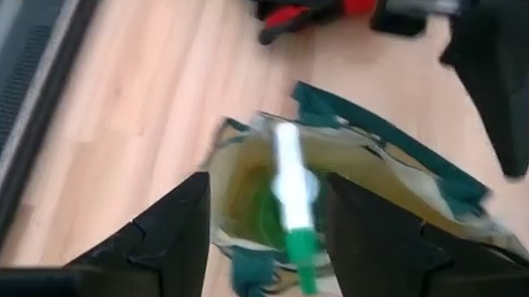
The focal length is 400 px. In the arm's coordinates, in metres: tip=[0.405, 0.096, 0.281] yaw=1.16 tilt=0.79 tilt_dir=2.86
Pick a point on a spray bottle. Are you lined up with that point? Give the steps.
Spray bottle: at (292, 205)
Where the gripper would land, going straight down: (281, 254)
Offset right in the image ≈ 0.008 m
Offset up in the image ≈ 0.021 m
Image right, in the arm's axes = (cos(yaw), sin(yaw)) = (cos(1.16), sin(1.16)) = (0.399, 0.917)
Image up, in the arm's axes = (-sin(yaw), cos(yaw)) = (-0.917, 0.399)
Move = offset right × image right + offset up × image up = 0.008 × (0.399, 0.917) + 0.021 × (-0.917, 0.399) = (-0.016, 0.016) m
Target = tip + move = (0.405, 0.096) + (-0.016, 0.016) = (0.389, 0.112) m
Distance to move = √((-0.016)² + 0.016²) = 0.023 m
Lined up (within 0.02 m)? 0.023 ≥ 0.02, so no
